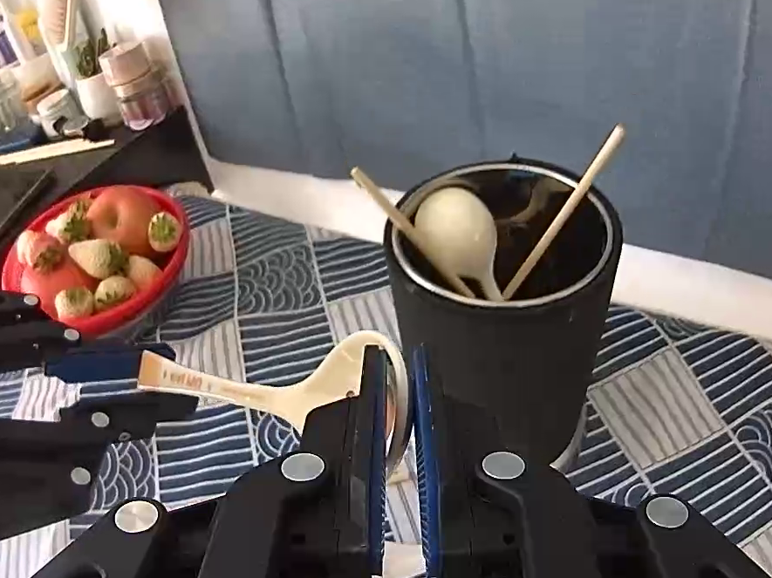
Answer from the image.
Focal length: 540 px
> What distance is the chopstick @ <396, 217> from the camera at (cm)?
23.6 cm
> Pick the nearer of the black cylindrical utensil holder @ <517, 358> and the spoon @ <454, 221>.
The black cylindrical utensil holder
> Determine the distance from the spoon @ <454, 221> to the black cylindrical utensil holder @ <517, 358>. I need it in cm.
7.8 cm
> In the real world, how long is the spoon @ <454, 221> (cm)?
5.7 cm
